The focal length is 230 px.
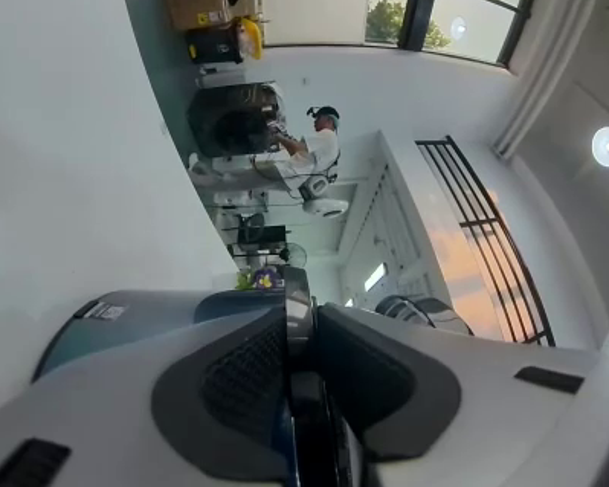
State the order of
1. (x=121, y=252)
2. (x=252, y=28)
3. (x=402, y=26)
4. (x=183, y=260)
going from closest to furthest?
(x=121, y=252), (x=183, y=260), (x=252, y=28), (x=402, y=26)

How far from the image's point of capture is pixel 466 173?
287.5 centimetres

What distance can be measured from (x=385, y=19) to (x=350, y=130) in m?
1.548

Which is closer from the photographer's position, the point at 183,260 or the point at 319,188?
the point at 183,260

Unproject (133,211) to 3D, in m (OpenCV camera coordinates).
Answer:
(-0.207, -0.031, 0.241)

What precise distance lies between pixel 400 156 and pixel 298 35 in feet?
6.561

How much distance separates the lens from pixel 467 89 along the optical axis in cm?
237.5

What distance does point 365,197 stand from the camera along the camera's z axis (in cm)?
436.9

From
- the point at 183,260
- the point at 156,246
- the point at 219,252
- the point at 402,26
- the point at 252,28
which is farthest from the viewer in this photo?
the point at 402,26

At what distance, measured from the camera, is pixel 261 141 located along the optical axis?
2.042 metres

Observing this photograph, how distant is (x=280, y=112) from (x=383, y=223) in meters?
2.693

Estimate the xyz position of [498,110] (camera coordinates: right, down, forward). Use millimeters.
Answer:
(3170, -1967, 2645)

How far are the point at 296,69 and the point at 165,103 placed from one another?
5.140ft

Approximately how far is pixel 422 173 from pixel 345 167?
4.472 ft

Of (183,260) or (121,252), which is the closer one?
(121,252)

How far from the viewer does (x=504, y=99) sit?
2465mm

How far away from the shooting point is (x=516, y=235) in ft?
8.189

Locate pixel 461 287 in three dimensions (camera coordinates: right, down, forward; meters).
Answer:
(1.483, 0.476, 1.995)

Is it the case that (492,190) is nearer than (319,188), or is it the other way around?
(319,188)

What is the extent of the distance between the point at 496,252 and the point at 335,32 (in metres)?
3.299

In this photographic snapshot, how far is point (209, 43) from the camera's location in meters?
1.499

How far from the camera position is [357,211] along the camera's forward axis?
4.790 m

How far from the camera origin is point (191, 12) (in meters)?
1.110
